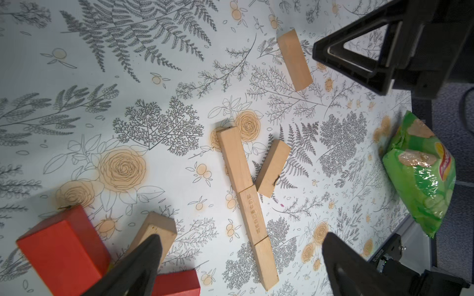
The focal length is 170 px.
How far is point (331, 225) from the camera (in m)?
0.32
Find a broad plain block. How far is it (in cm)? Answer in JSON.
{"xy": [279, 152], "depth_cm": 23.4}
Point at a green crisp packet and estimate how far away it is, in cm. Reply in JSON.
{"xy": [418, 160], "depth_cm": 32.4}
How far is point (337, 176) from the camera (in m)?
0.32
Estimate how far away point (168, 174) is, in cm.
18.3
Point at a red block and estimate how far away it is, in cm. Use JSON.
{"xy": [63, 248], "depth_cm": 12.7}
